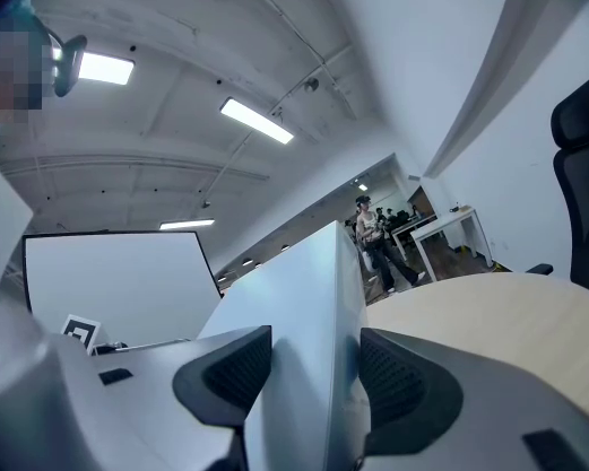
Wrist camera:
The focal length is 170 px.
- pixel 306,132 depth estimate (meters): 3.13
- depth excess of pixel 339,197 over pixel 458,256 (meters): 3.24
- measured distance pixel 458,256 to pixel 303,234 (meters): 4.51
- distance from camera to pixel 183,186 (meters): 3.45
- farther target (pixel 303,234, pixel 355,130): pixel 303,234
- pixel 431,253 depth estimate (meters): 2.83
